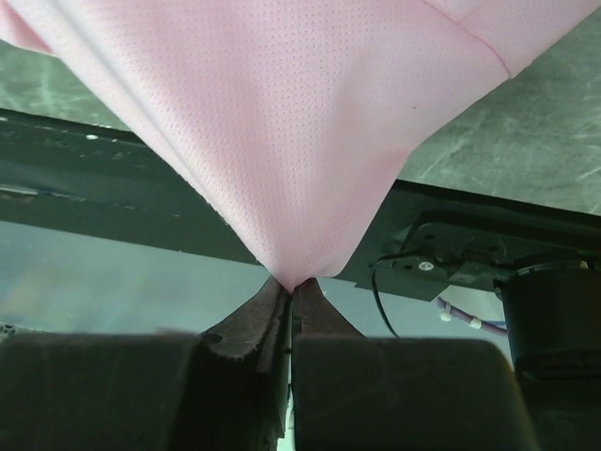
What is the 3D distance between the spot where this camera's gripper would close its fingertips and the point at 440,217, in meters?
0.113

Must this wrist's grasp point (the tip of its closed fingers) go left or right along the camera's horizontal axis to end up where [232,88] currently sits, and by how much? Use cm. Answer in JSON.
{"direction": "left", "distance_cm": 2.1}

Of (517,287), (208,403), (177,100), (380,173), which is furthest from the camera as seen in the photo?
(517,287)

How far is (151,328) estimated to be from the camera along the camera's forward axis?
504 mm

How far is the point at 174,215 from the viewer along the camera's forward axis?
260 mm

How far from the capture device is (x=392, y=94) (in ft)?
0.471

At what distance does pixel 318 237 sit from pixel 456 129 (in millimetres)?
90

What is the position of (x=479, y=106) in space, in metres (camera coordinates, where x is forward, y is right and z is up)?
(0.161, 0.075, 0.051)

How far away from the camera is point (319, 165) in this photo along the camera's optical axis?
0.136 meters

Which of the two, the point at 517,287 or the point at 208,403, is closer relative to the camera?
the point at 208,403

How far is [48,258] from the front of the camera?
0.359 m

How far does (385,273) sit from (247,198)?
0.591 ft

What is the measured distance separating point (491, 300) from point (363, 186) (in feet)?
0.715

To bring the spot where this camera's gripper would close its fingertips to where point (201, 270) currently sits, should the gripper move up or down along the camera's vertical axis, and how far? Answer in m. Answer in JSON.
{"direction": "down", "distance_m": 0.023}

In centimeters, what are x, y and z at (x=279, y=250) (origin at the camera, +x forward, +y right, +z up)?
(13.2, -1.0, -1.0)

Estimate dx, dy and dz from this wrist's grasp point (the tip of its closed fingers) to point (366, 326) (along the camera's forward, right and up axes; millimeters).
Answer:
(232, 66, -88)

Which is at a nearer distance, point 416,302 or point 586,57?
point 586,57

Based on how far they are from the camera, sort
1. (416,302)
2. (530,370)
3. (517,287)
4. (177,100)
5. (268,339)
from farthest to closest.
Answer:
1. (416,302)
2. (517,287)
3. (530,370)
4. (177,100)
5. (268,339)

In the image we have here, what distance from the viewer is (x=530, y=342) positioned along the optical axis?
20.8 centimetres

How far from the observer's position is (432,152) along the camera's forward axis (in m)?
0.186

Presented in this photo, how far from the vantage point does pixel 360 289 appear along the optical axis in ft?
1.032

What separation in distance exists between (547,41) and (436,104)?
0.042 m

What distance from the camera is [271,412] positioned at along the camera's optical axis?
65 millimetres

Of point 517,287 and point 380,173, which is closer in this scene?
point 380,173

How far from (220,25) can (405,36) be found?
0.215 feet

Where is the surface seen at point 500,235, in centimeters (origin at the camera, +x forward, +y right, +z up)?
(22.1, 11.6, -0.7)

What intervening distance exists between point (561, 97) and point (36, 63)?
23.9 centimetres
